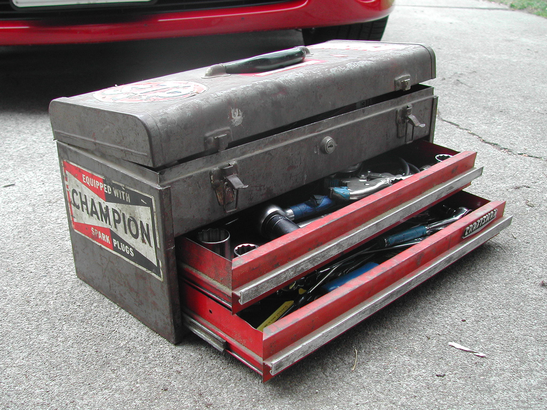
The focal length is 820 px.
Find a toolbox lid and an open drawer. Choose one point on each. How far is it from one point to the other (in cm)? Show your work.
Toolbox lid: at (233, 100), depth ≈ 104.4 cm
Open drawer: at (341, 298), depth ≈ 102.7 cm
Offset across the image ≈ 28.6 cm
Depth offset = 104.4 - 102.7 = 1.7 cm
Distance = √(offset across the image² + depth offset²) = √(28.6² + 1.7²) = 28.7 cm
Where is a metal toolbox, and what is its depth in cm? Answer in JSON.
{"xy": [247, 168], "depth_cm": 107.8}
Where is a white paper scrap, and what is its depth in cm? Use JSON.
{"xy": [466, 349], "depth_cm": 105.6}
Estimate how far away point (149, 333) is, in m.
1.09
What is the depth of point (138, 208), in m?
1.02
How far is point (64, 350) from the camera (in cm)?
105.7
